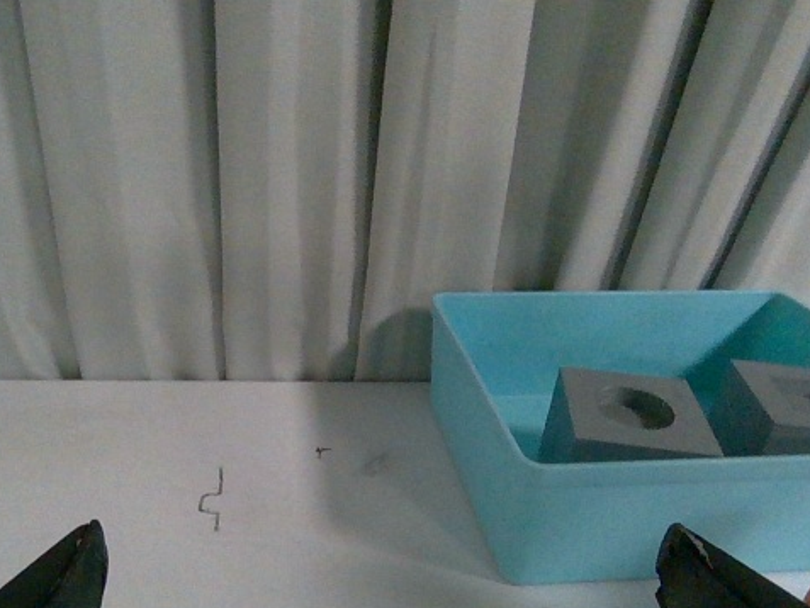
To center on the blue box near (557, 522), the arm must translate right.
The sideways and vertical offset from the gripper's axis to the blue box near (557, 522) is 5.5 inches to the right and 7.8 inches down.
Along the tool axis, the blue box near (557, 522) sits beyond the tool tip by 8.9 inches.
